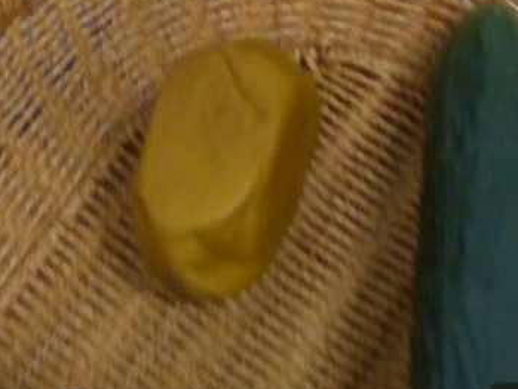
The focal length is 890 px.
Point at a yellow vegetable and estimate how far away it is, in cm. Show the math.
Position in the image: (232, 135)
Endpoints: (185, 291), (259, 42)
Size in the image = sqrt((259 - 185)**2 + (291 - 42)**2) = 260 px
True size ~ 8.6 cm
Depth = focal length * true size / size in the image = 890 * 8.6 / 260 = 29.4 cm
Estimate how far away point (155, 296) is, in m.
0.330
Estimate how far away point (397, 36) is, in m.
0.344
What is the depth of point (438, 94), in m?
0.311
